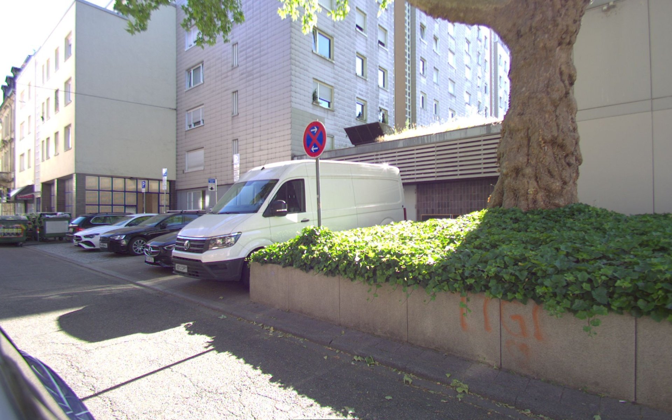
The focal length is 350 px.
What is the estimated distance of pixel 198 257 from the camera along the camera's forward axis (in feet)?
20.1

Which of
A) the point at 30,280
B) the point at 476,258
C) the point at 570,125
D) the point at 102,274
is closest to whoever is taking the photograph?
the point at 476,258

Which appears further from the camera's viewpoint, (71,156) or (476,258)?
(71,156)

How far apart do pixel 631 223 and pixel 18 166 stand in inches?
1692

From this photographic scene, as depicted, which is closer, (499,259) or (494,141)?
(499,259)

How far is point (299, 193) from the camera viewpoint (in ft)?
23.4

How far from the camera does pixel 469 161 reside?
1313 cm

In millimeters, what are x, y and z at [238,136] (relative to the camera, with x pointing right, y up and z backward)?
(-5288, 4057, -20082)

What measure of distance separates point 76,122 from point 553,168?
24.2m

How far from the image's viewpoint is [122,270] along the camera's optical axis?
30.5 ft

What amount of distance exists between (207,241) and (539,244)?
5.05 meters

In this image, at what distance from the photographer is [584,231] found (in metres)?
4.11

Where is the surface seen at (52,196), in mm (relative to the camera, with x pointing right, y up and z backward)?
(-20839, 896, -26174)

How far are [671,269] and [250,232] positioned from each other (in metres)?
5.51

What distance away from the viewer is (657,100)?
8.76 m

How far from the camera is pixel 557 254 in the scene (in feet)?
11.4

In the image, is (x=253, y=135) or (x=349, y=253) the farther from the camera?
(x=253, y=135)

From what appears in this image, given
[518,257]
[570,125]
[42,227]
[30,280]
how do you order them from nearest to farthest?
[518,257], [570,125], [30,280], [42,227]

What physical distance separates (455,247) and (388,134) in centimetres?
1151

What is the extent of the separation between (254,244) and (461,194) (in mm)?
9038

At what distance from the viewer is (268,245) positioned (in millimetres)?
6627

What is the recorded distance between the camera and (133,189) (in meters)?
23.2

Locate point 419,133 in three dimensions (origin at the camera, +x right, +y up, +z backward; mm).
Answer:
(3435, 2831, -13505)
